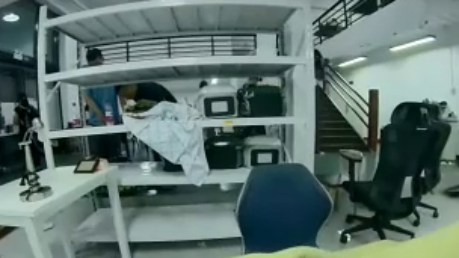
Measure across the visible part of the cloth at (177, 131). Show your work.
Physical size ≈ 35.9 cm
Edge pixels: (160, 153), (194, 111)
Apparent size = √((194 - 160)² + (153 - 111)²) = 54 px
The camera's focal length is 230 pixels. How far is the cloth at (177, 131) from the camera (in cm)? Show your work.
Distance = focal length × physical size / apparent size = 230 × 35.9 / 54 = 152.9 cm
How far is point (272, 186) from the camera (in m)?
1.00
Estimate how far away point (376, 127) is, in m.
3.99
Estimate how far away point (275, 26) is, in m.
1.82
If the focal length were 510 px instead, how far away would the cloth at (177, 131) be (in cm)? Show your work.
Distance = focal length × physical size / apparent size = 510 × 35.9 / 54 = 339.1 cm
